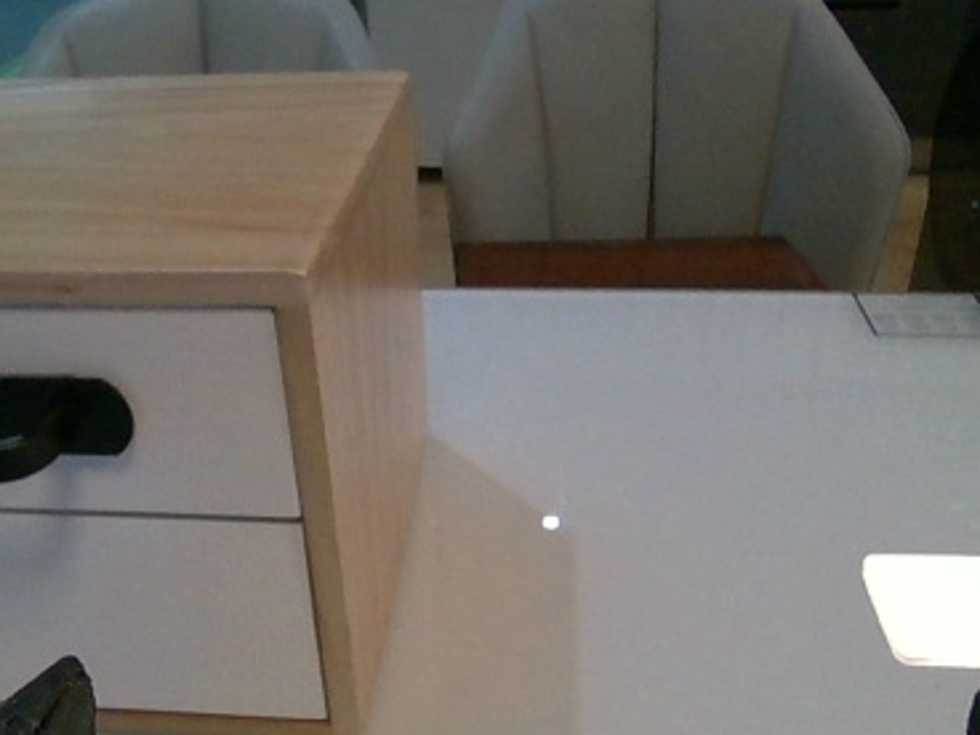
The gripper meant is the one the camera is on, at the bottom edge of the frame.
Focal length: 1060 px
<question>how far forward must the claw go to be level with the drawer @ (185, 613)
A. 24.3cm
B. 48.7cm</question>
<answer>A.</answer>
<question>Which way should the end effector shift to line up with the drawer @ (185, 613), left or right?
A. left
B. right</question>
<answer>A.</answer>
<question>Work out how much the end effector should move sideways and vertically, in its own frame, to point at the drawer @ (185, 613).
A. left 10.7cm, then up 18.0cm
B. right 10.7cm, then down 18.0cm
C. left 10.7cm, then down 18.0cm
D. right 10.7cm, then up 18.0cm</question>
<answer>C.</answer>
